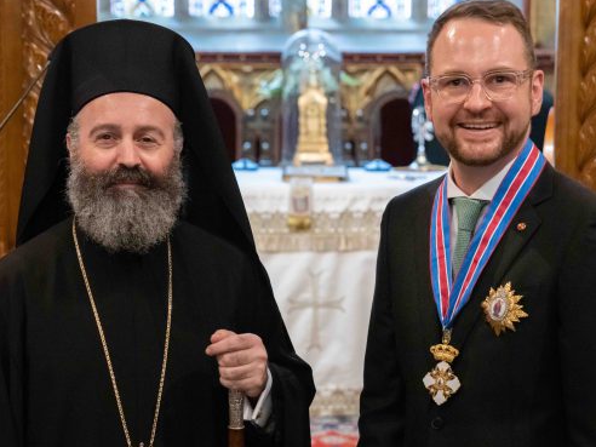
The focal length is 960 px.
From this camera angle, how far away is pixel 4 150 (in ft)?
13.4

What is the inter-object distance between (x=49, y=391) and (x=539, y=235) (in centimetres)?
132

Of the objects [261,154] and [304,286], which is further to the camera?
[261,154]

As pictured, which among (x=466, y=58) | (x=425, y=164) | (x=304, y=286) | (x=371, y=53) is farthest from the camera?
(x=371, y=53)

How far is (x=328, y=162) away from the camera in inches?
282

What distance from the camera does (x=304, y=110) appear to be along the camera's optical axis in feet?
24.5

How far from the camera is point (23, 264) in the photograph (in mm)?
2589

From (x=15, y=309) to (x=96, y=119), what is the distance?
55 centimetres

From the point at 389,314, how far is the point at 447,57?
27.7 inches

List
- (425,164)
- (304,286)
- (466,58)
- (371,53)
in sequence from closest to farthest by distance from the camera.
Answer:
(466,58)
(304,286)
(425,164)
(371,53)

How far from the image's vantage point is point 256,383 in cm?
249

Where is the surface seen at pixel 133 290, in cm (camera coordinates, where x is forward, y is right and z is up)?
(268, -46, -19)

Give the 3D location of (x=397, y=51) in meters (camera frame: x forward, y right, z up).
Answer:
(10.82, 1.13, 1.94)

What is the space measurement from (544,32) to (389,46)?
5.74 ft

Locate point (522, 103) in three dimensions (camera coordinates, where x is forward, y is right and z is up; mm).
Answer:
(2261, 531, 283)

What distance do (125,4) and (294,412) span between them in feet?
30.8

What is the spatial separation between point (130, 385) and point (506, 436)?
3.31 feet

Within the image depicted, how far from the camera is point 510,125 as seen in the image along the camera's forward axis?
2.26m

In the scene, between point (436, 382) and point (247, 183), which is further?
point (247, 183)

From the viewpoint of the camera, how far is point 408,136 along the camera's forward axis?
10.8 meters

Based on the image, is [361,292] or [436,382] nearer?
[436,382]

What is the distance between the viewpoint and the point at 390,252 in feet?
8.45

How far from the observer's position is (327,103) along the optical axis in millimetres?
7842
